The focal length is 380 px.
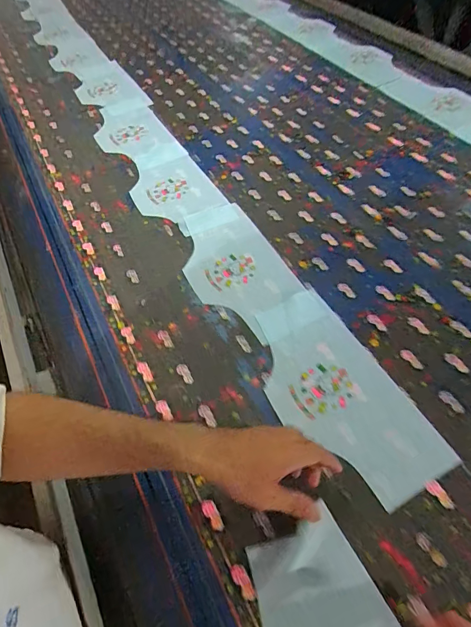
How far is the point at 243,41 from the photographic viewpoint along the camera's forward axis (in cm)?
139.0

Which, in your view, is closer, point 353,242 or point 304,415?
point 304,415

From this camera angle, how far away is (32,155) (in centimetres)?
104.2

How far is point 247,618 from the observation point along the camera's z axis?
41.2 centimetres

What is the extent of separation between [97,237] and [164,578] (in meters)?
0.601

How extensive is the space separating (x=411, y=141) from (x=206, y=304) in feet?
2.208

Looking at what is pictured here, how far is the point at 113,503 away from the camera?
465 millimetres

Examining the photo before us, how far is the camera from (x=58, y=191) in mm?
883

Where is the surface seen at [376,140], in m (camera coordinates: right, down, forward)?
(0.345, -0.425, 0.937)

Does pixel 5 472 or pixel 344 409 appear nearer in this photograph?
pixel 5 472

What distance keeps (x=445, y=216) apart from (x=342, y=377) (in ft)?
1.418

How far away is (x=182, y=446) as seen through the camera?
39.8 centimetres

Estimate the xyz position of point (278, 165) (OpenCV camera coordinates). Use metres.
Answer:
(0.101, -0.342, 0.887)

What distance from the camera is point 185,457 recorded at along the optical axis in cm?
39.9

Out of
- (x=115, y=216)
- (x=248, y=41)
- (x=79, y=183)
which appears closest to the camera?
(x=115, y=216)

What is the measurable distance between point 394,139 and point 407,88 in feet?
0.903

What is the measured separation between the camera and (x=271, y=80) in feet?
3.688

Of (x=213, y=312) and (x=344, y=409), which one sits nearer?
(x=344, y=409)

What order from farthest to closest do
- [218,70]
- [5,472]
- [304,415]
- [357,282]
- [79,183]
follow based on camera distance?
[218,70], [79,183], [357,282], [304,415], [5,472]

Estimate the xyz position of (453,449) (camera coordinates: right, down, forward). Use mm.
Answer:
(284, 178, 499)

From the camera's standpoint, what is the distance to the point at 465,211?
2.519 ft

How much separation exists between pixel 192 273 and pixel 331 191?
14.13 inches

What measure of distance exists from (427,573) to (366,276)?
43.5 centimetres
